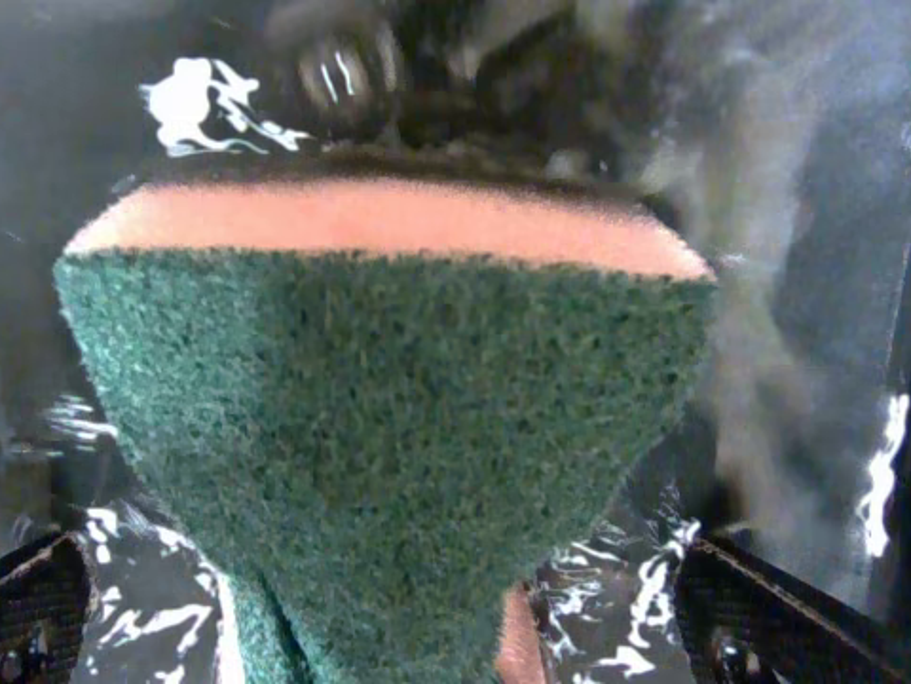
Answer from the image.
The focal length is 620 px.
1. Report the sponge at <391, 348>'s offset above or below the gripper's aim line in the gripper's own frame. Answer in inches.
1.9 in up.
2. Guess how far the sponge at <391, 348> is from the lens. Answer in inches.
Approximately 2.1 in.
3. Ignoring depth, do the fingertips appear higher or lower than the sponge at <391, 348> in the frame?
Lower.
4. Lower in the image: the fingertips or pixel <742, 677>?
Pixel <742, 677>.
